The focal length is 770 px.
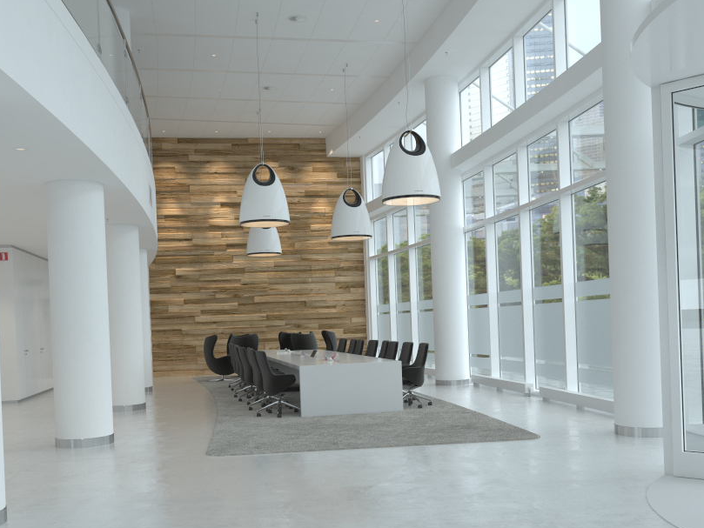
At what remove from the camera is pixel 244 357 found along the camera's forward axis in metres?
13.3

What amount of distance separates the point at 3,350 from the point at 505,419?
1014 cm

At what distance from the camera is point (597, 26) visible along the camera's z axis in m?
10.9

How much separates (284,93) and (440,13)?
17.4 feet

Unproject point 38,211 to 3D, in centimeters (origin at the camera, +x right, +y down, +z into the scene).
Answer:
(-453, -75, 1119)

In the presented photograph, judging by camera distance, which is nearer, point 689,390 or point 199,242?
point 689,390

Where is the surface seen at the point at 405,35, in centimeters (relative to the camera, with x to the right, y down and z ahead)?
(101, -429, 1498)

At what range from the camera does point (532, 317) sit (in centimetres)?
1316

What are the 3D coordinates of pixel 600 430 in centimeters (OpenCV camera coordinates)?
(282, 188, 867)

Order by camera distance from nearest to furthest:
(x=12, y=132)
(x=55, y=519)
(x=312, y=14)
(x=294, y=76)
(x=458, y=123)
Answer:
(x=55, y=519)
(x=12, y=132)
(x=312, y=14)
(x=458, y=123)
(x=294, y=76)

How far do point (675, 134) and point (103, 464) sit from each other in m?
6.01

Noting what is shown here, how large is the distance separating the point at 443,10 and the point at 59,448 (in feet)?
31.8

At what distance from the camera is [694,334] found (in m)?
6.06

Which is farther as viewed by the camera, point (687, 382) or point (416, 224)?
point (416, 224)

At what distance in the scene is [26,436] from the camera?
989 centimetres

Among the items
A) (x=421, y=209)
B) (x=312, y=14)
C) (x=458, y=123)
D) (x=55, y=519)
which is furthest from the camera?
(x=421, y=209)

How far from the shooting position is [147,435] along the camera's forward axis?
9.57 meters

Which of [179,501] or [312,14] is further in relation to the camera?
[312,14]

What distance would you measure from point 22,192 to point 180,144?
12594 millimetres

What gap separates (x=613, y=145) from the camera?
845 cm

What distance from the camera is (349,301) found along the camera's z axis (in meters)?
22.5

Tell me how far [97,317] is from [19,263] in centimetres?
760

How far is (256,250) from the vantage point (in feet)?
62.0
